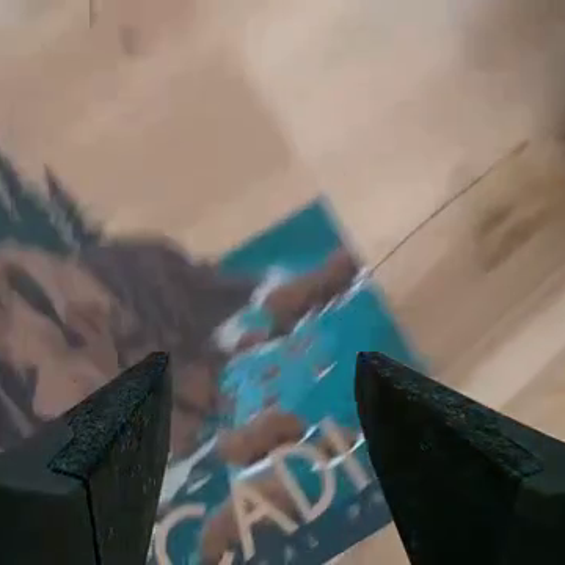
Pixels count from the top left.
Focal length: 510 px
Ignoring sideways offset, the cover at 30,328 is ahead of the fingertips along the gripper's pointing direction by 83 millimeters.
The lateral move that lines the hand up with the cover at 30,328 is 85 millimeters to the left.
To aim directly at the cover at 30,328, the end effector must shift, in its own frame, down.
